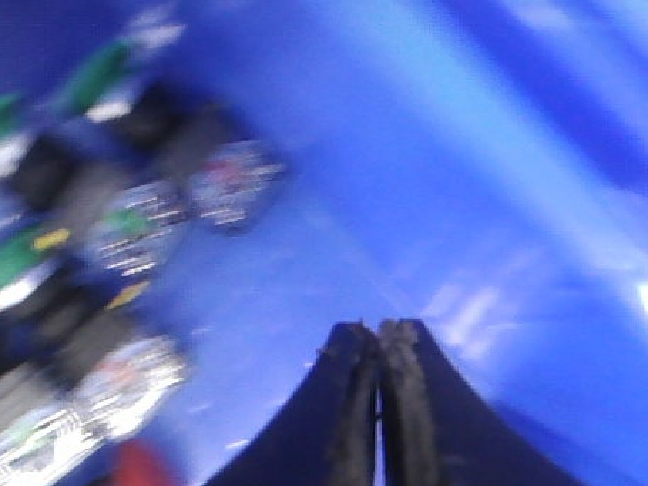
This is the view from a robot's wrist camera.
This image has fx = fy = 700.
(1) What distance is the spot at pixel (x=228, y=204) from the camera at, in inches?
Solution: Around 10.7 in.
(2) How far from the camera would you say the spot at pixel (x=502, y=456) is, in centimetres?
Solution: Around 7.6 cm.
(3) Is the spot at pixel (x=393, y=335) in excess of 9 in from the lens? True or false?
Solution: False.
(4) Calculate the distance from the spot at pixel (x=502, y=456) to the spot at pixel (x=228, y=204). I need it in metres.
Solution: Around 0.207 m.
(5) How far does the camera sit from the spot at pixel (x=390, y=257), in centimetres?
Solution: Around 27.0 cm.
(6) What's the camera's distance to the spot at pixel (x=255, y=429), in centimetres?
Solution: Around 28.0 cm.
